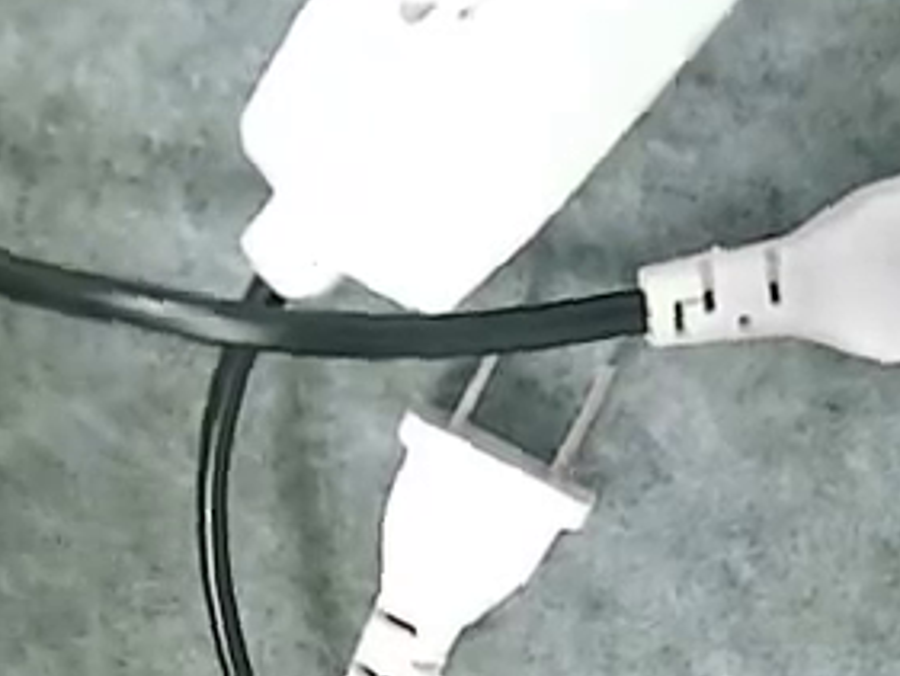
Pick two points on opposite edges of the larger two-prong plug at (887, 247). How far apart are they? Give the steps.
Actual size ≈ 2.0 cm
Edges: (876, 359), (894, 178)
Size in pixels = sqrt((894 - 876)^2 + (359 - 178)^2) = 182 px
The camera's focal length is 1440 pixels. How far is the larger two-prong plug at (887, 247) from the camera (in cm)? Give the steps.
Depth = focal length * actual size / size in pixels = 1440 * 2.0 / 182 = 15.8 cm
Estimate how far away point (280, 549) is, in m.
0.18
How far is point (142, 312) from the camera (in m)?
0.16
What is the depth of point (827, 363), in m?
0.17
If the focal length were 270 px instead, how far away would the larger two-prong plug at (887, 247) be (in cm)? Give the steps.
Depth = focal length * actual size / size in pixels = 270 * 2.0 / 182 = 3.0 cm
